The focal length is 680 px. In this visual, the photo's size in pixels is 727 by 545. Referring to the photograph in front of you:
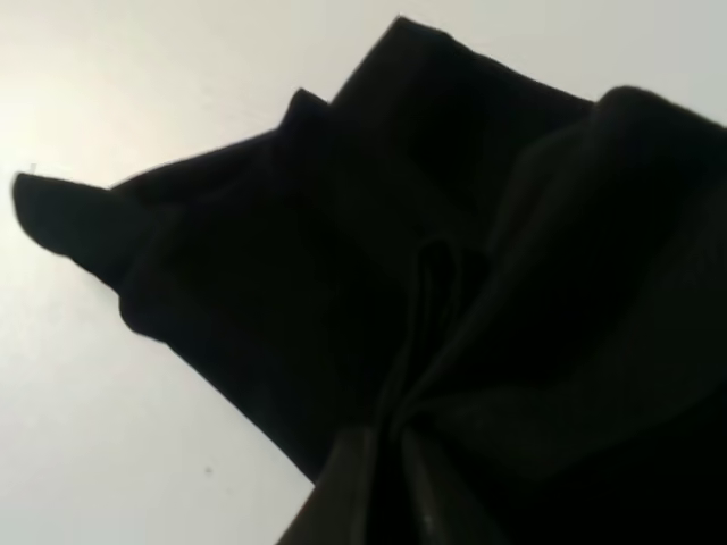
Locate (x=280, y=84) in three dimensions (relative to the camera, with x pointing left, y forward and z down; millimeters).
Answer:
(32, 271, -76)

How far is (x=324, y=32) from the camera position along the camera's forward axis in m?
0.272

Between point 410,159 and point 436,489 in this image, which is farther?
point 410,159

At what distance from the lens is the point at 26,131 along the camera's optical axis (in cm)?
29.2

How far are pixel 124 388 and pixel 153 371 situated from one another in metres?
0.013

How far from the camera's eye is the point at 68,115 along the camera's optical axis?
0.289 metres

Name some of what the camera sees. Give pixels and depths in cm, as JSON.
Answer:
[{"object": "black fabric", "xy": [284, 260], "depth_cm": 23.7}]

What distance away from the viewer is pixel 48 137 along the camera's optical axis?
0.946 feet

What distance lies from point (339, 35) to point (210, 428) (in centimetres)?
15.7

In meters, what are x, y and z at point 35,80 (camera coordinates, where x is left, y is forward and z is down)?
(0.140, 0.298, -0.085)

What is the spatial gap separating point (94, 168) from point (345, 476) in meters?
0.223

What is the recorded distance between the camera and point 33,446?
25.5 centimetres

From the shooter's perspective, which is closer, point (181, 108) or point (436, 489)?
point (436, 489)

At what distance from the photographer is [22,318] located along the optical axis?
26.9cm

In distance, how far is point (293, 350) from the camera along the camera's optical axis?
22.6cm

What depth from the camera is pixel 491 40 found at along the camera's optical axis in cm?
25.7

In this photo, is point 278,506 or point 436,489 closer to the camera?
point 436,489
